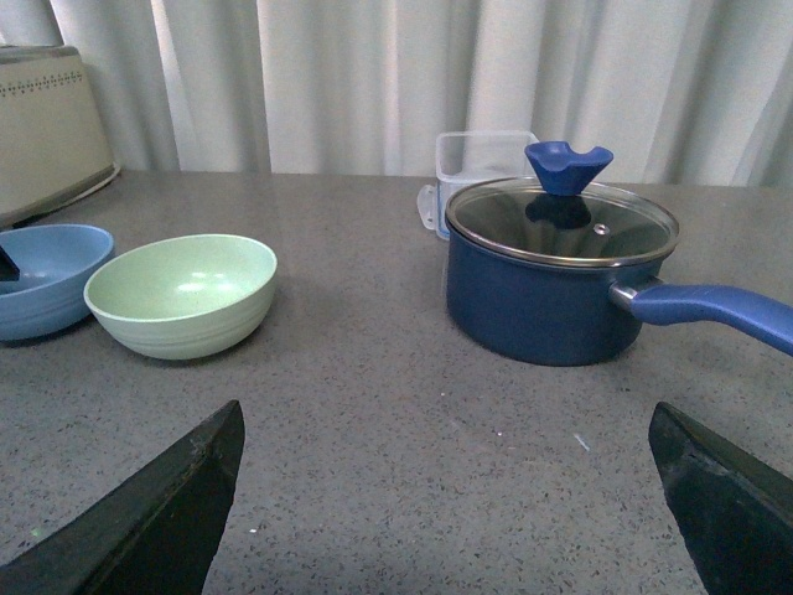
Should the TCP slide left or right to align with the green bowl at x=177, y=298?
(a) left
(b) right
a
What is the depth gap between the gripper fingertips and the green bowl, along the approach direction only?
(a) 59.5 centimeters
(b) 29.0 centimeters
b
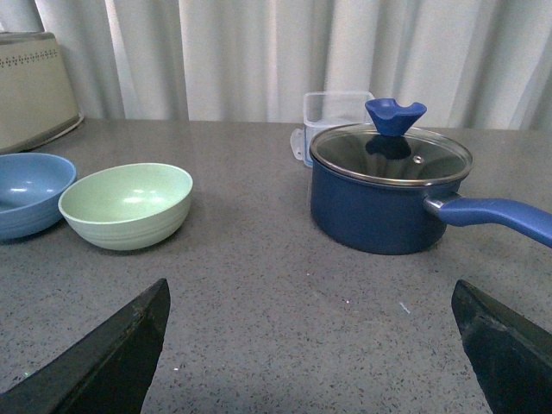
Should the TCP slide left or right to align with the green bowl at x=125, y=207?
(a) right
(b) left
b
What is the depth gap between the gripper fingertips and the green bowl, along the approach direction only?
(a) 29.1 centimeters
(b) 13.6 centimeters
a
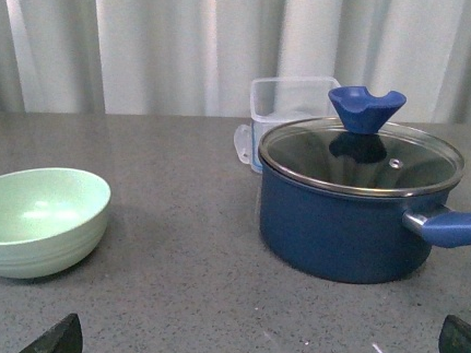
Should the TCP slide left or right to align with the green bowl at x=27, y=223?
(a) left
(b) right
a
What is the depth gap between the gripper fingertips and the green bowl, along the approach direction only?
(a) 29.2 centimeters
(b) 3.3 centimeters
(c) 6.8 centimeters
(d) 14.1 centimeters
a
